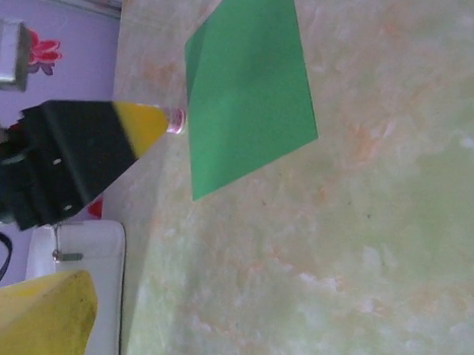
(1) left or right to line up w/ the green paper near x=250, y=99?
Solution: left
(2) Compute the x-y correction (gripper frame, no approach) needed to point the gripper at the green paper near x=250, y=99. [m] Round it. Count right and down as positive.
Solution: [-0.03, 0.05]
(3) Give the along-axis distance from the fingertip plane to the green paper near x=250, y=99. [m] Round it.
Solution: 0.27
